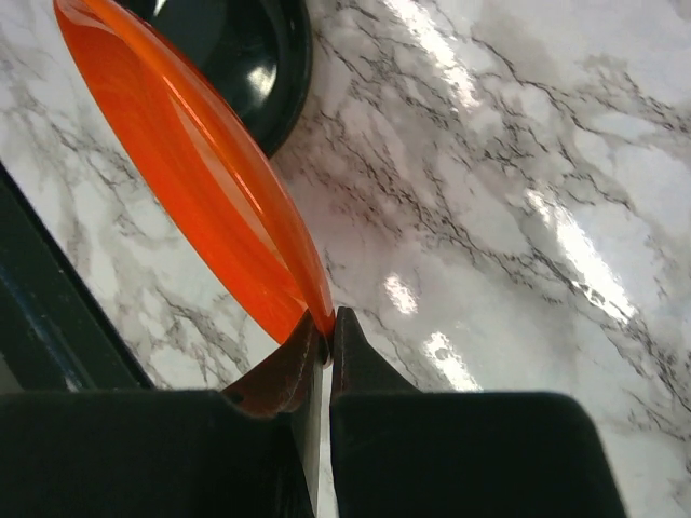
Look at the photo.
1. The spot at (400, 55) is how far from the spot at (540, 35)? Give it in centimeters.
7.4 cm
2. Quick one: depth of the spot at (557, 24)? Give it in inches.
8.5 in
